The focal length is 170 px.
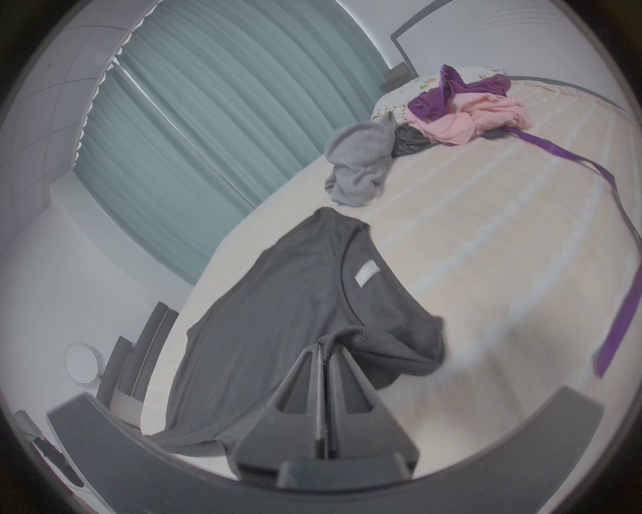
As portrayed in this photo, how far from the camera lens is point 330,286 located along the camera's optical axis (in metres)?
0.225

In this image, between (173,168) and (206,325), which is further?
(173,168)

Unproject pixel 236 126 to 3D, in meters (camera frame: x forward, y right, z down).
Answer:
(1.107, -0.679, -1.056)

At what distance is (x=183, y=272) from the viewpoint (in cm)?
200.3

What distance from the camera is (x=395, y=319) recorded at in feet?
0.476

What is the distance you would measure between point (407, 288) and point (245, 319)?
0.287 metres

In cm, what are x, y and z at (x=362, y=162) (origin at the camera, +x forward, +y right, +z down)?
(29.4, 7.8, -17.6)

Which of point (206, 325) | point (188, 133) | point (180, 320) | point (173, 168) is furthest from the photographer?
point (173, 168)

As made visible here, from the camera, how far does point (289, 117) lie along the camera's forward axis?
112.0 centimetres

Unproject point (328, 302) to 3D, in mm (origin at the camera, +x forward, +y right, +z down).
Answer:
(208, 10, 55)

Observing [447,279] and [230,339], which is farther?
[230,339]

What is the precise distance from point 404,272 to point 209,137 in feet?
5.685

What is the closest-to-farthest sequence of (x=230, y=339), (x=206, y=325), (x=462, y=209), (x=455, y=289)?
(x=455, y=289), (x=462, y=209), (x=230, y=339), (x=206, y=325)

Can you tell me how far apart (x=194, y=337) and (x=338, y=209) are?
516 mm

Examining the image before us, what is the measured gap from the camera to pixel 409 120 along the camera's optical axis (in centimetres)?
31.6

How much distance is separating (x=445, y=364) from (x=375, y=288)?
10.1cm

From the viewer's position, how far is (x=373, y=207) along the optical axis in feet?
0.938

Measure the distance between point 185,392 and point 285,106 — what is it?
65.84 inches

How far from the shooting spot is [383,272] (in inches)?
7.42

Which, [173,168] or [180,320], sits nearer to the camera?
[180,320]

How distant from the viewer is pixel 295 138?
1.227m

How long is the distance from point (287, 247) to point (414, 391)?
308 millimetres

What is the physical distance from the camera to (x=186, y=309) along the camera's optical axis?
74.0cm
